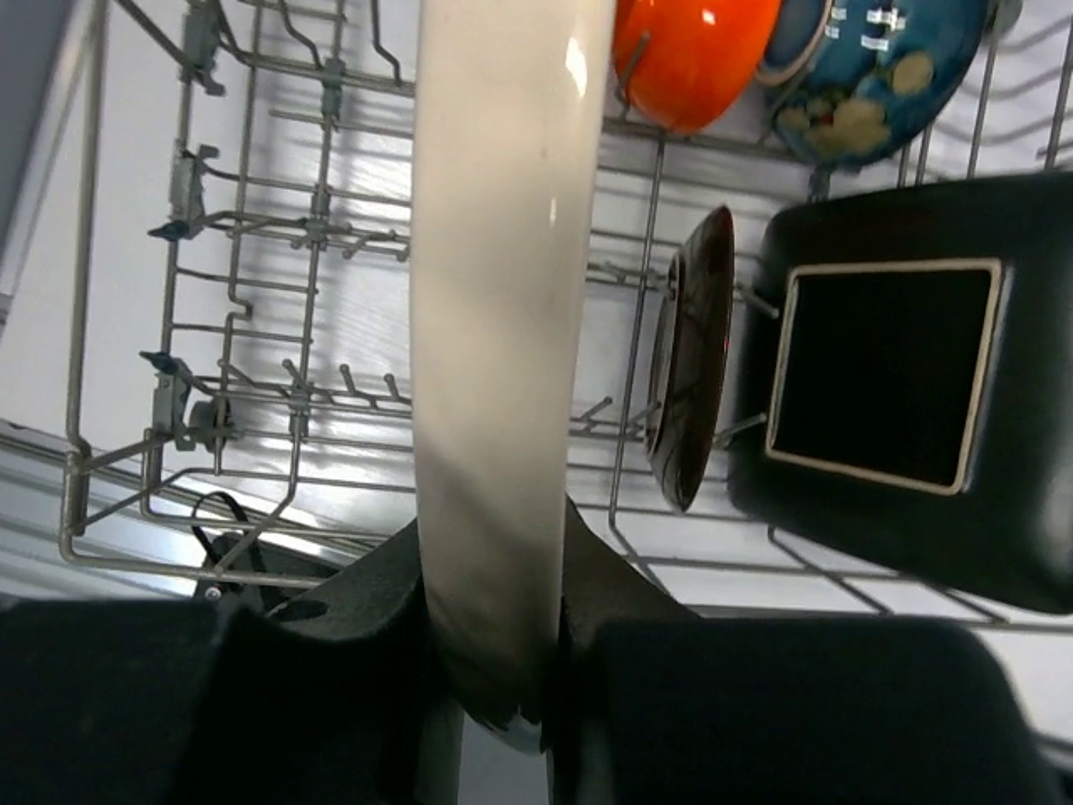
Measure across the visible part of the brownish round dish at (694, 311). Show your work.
Actual size ≈ 14.2 cm
Edges: (670, 506), (706, 218)
Size in the image = √((706 - 670)² + (506 - 218)²) = 290 px
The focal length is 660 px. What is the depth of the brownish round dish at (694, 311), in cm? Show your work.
Distance from the camera = focal length · actual size / size in the image = 660 · 14.2 / 290 = 32.3 cm
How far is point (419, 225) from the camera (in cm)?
6.4
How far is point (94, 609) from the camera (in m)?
0.033
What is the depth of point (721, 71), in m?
0.311
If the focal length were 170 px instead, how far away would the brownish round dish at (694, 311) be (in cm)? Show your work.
Distance from the camera = focal length · actual size / size in the image = 170 · 14.2 / 290 = 8.3 cm
